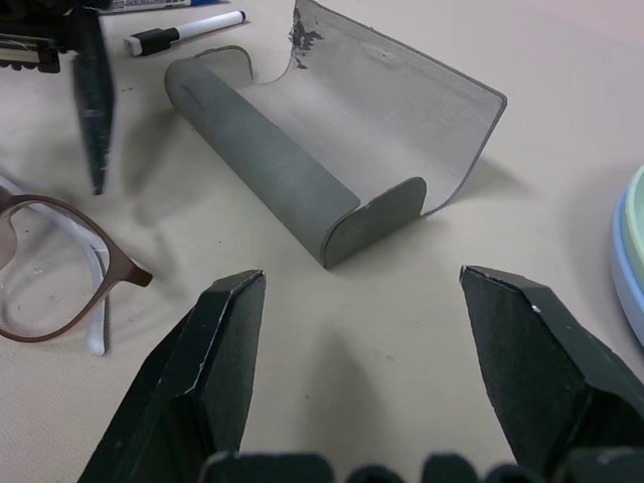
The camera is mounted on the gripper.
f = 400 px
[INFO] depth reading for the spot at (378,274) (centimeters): 16.4
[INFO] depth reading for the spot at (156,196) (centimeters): 18.1
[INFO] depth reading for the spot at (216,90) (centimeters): 19.7
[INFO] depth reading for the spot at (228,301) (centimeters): 7.6
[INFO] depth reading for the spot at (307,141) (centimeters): 21.7
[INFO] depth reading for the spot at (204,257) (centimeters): 16.1
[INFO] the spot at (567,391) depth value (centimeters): 6.3
